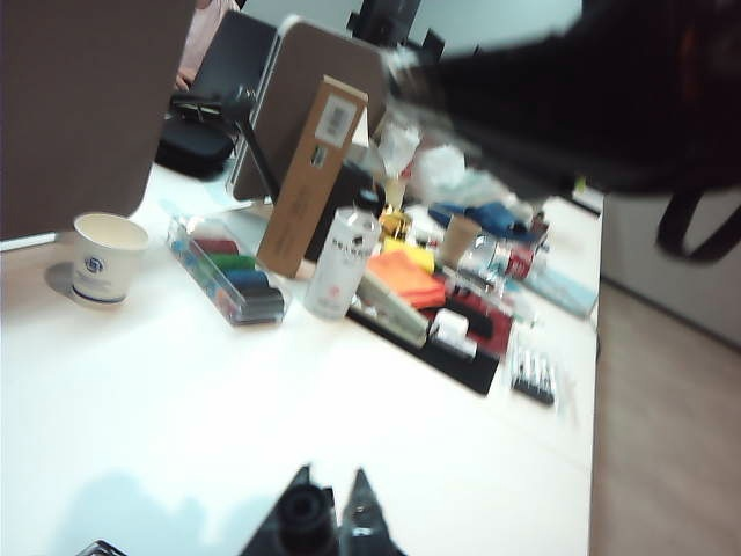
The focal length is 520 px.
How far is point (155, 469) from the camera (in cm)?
43.2
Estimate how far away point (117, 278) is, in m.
0.561
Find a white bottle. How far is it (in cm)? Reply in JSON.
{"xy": [340, 264], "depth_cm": 70.4}
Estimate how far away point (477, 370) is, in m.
0.792
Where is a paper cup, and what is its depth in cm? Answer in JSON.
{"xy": [108, 255], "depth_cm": 53.7}
